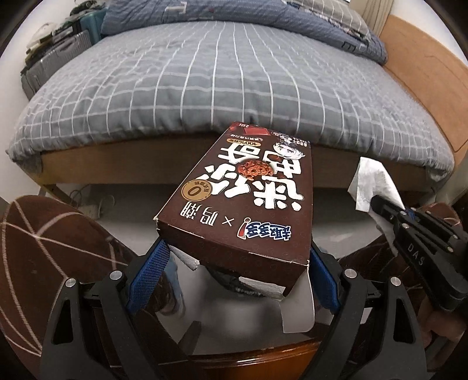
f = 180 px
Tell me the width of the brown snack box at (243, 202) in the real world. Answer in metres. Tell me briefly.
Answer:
Width-wise, the brown snack box at (243, 202) comes in at 0.089 m.
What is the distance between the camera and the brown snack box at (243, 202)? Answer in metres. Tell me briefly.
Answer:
Measured from the camera, the brown snack box at (243, 202) is 0.110 m away.
